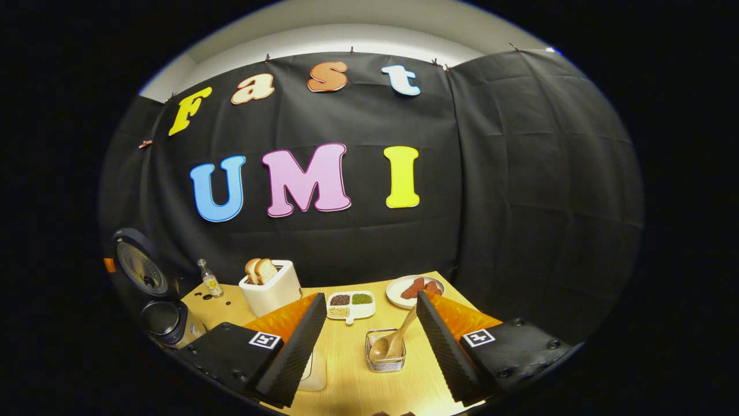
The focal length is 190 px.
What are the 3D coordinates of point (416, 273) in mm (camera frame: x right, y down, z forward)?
(237, 359, 890)

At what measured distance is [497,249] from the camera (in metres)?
0.768

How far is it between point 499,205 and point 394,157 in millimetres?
593

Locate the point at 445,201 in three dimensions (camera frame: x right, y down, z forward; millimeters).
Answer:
(386, -61, 901)

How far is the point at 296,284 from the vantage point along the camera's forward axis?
0.580 meters

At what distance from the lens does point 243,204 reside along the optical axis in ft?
2.108

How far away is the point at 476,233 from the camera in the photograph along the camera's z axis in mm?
886

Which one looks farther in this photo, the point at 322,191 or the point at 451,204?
the point at 451,204

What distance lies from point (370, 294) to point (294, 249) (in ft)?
1.240

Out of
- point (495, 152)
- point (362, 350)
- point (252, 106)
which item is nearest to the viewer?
point (362, 350)

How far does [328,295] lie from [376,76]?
47.62 inches

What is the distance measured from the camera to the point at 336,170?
735mm

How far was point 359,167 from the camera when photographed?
0.766m

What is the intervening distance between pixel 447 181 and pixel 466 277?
623mm

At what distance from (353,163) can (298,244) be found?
0.448 metres

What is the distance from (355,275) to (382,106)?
929 millimetres

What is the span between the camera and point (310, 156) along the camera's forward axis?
2.291 ft

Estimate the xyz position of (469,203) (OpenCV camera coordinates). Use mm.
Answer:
(532, -53, 900)

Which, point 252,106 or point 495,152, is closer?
point 252,106

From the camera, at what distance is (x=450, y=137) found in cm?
90.6

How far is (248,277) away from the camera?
1.410 ft

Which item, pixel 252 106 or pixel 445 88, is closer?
pixel 252 106

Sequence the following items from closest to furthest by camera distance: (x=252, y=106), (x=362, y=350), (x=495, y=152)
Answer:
1. (x=362, y=350)
2. (x=252, y=106)
3. (x=495, y=152)
